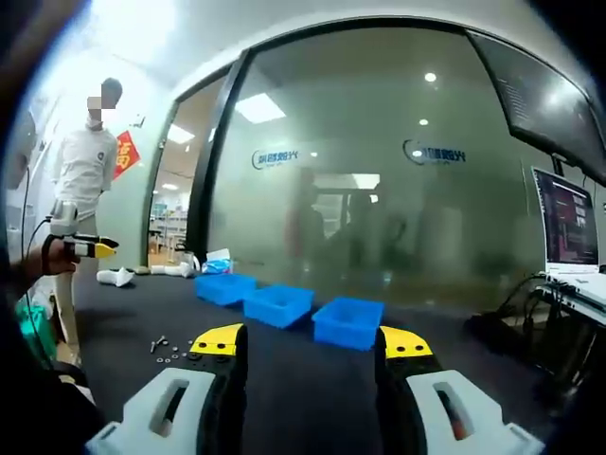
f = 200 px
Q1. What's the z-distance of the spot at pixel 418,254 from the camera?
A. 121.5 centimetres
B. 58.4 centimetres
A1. B. 58.4 centimetres

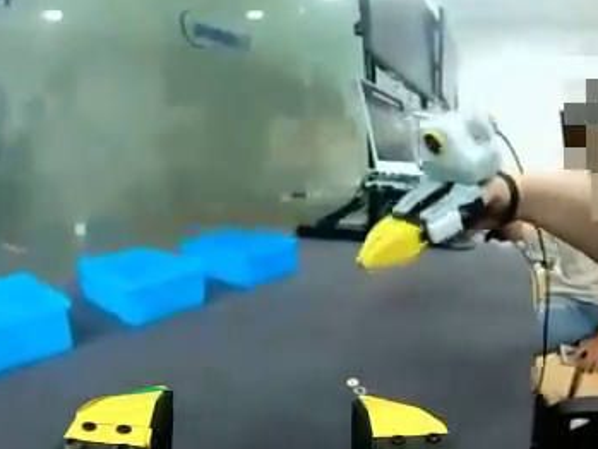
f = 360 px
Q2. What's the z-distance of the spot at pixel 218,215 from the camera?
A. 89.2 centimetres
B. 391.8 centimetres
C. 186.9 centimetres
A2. A. 89.2 centimetres

